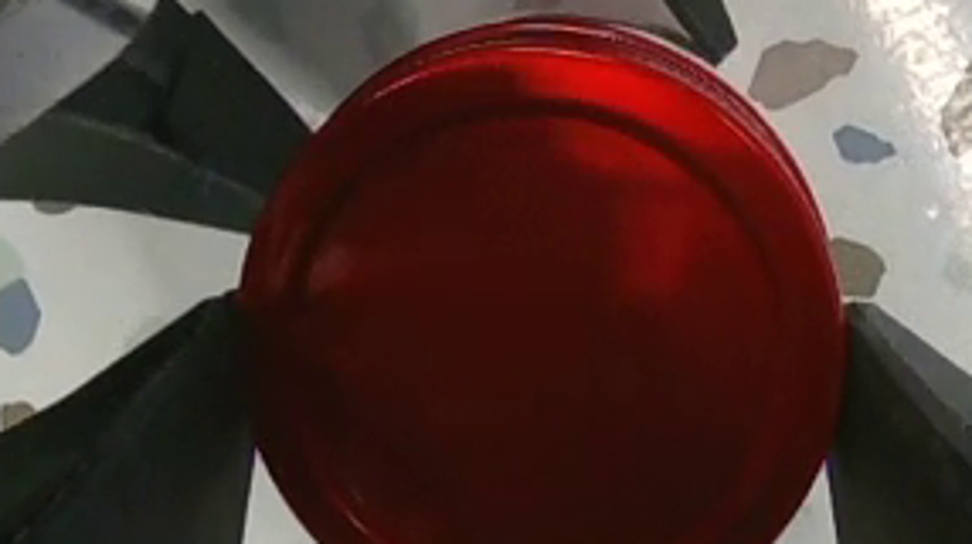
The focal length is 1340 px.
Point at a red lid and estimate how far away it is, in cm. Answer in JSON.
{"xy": [538, 287], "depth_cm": 13.5}
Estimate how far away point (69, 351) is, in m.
0.275
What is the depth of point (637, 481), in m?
0.137
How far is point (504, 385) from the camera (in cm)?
13.7
